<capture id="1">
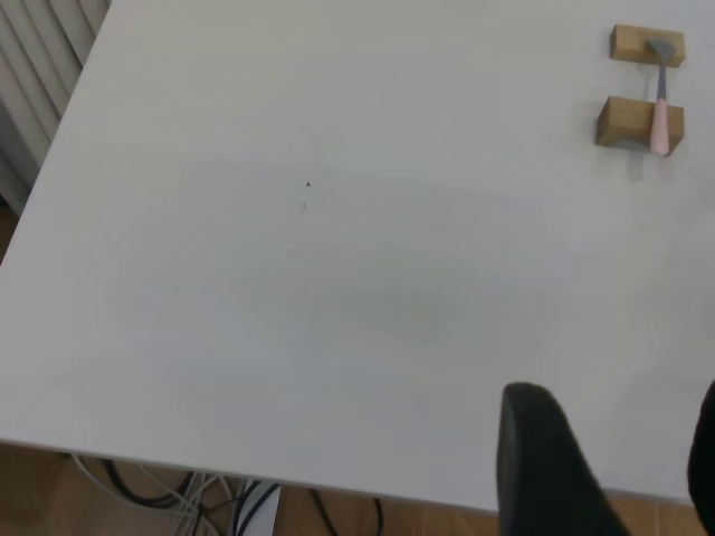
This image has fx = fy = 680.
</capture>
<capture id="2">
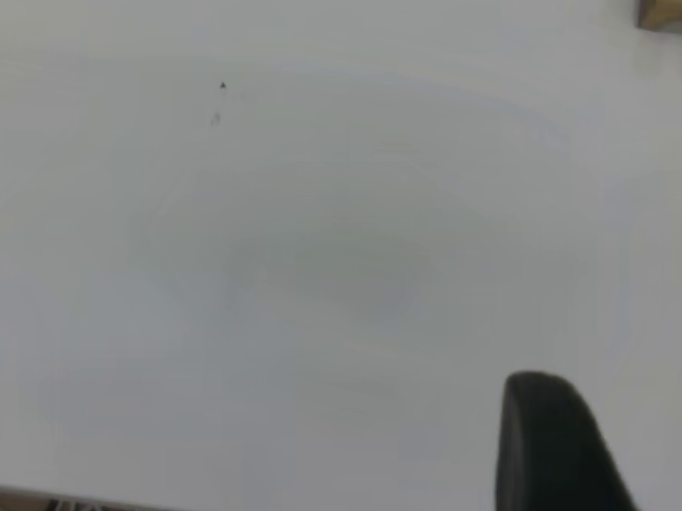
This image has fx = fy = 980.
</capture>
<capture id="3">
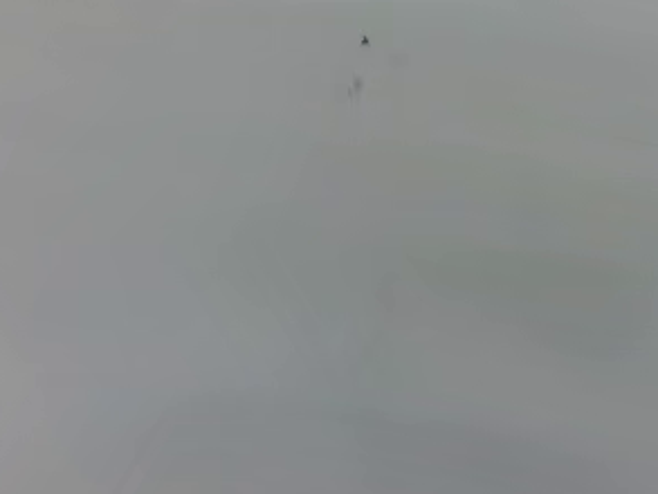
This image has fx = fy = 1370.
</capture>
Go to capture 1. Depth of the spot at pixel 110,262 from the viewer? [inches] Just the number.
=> 20.6
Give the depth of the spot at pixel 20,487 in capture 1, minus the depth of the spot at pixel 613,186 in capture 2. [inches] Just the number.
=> 30.7
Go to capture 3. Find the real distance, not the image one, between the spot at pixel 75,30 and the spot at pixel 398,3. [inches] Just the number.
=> 5.1
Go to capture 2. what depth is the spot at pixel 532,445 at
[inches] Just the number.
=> 4.1
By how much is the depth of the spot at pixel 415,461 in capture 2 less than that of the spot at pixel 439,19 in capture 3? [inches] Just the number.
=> 3.4
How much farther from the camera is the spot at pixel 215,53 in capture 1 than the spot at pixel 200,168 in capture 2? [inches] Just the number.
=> 3.3
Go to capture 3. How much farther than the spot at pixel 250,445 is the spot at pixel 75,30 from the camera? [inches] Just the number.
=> 3.1
